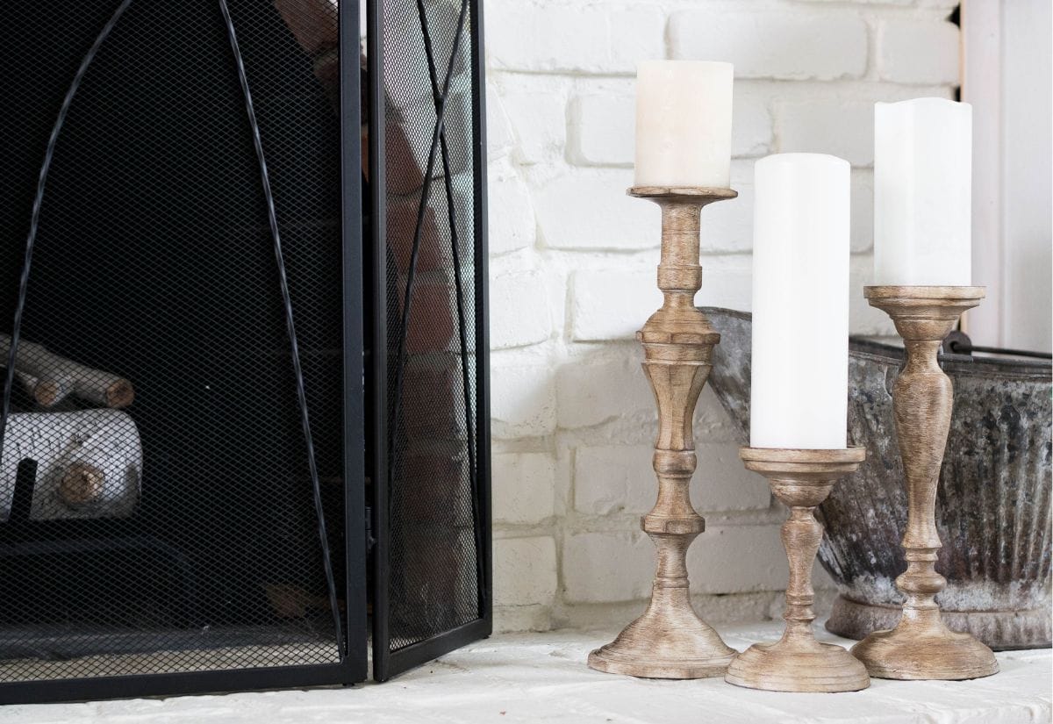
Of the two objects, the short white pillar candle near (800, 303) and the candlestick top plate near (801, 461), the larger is the short white pillar candle.
